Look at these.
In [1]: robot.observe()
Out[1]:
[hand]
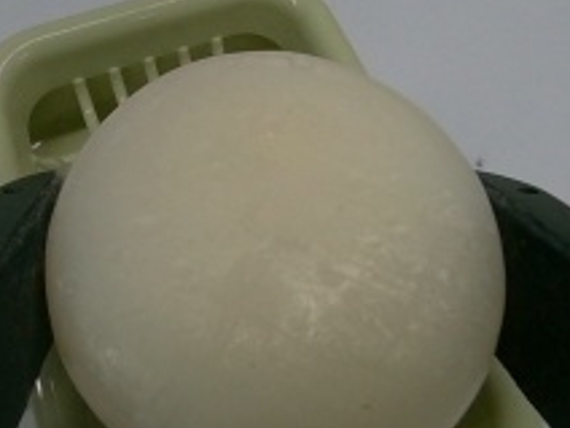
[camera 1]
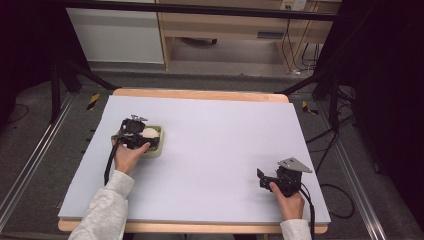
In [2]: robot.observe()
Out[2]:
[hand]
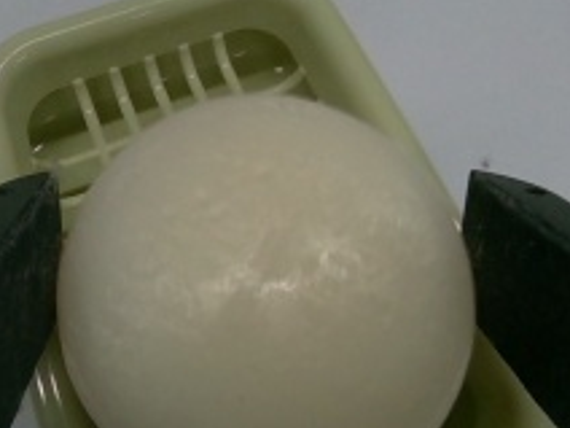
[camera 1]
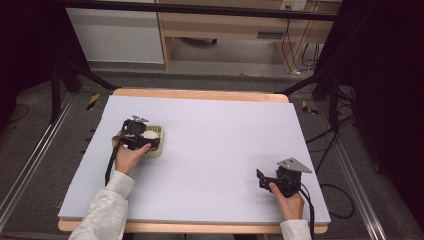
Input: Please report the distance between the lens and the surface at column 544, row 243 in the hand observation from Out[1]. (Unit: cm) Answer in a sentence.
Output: The camera is 8.2 centimetres from the surface at column 544, row 243 in the hand observation from Out[1].
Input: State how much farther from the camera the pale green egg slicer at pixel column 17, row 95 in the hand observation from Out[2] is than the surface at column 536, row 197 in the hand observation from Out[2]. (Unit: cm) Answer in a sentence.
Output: My estimate is 3.1 centimetres.
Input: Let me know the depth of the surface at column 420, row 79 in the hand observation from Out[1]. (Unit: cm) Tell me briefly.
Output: Around 17.1 centimetres.
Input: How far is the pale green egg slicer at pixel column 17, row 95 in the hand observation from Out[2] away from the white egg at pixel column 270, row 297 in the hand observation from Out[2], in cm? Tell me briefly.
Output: Roughly 8.4 centimetres.
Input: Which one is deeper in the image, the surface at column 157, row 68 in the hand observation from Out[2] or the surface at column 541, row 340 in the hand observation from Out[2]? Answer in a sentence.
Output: My answer is the surface at column 157, row 68 in the hand observation from Out[2].
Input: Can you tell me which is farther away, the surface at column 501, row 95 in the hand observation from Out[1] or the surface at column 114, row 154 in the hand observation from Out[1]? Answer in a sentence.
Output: The more distant is the surface at column 501, row 95 in the hand observation from Out[1].
